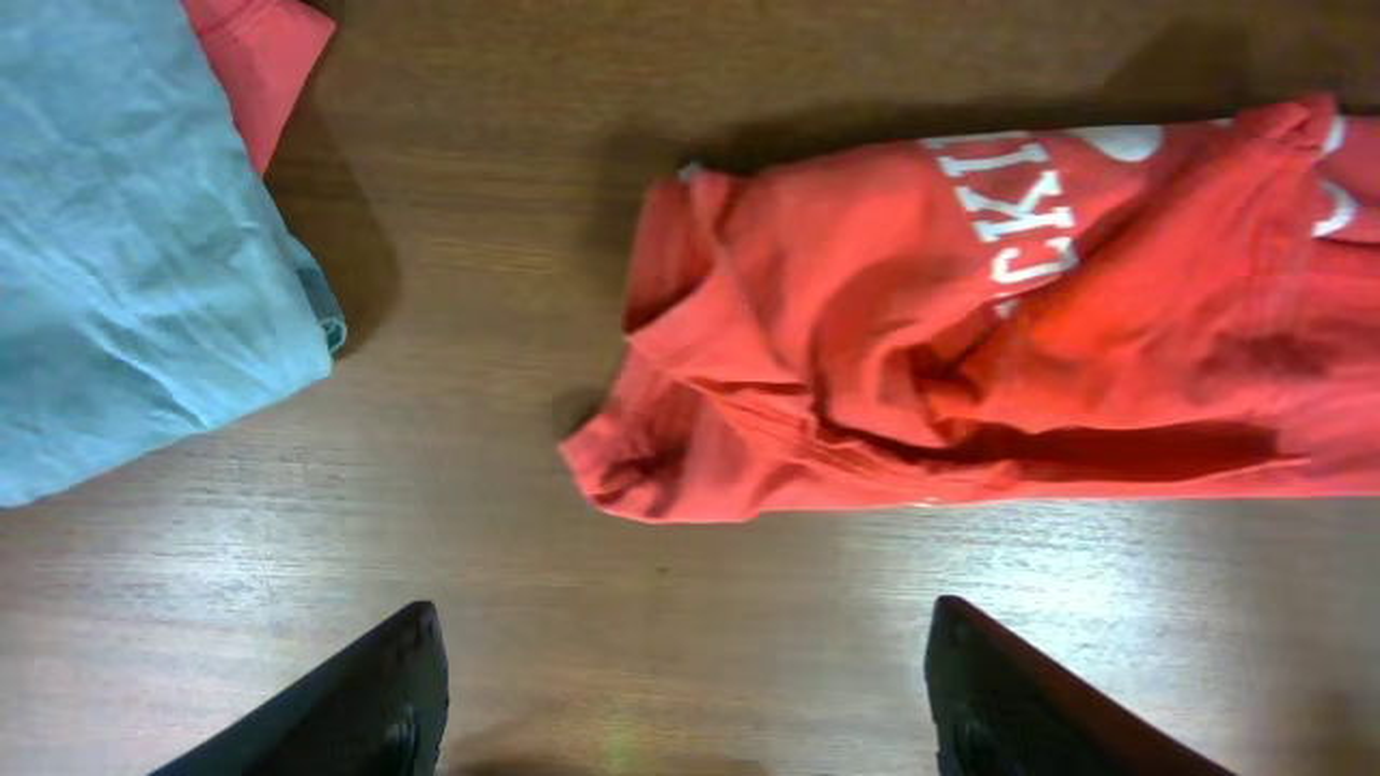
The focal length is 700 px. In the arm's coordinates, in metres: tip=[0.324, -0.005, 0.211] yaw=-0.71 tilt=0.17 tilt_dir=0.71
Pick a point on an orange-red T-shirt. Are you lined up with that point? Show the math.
Orange-red T-shirt: at (1003, 313)
Spot straight below the gripper: (678, 342)
Gap right in the picture: about 0.134 m
Gap up in the picture: about 0.008 m
Picture right, in the arm's axes = (cos(yaw), sin(yaw)) = (cos(-0.71), sin(-0.71)) = (0.758, -0.652)
Picture up, in the arm's axes = (-sin(yaw), cos(yaw)) = (0.652, 0.758)
Move = gap right * picture right + gap up * picture up = 0.134 * (0.758, -0.652) + 0.008 * (0.652, 0.758) = (0.107, -0.081) m
Target = tip + move = (0.324, -0.005) + (0.107, -0.081) = (0.431, -0.086) m
Length of the move = sqrt(0.107^2 + (-0.081)^2) = 0.134 m
Lined up (within 0.02 m)? 0.134 >= 0.02, so no
